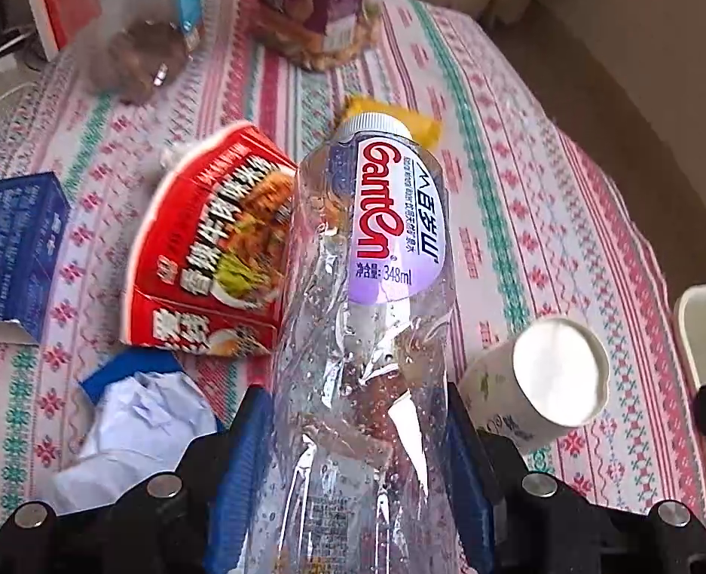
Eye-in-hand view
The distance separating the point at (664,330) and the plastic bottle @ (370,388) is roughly 31 cm.
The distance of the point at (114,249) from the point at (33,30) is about 88 cm.
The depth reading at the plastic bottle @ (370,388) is 10 cm.
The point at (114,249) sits 27 cm from the camera.
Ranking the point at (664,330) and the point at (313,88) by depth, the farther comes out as the point at (313,88).
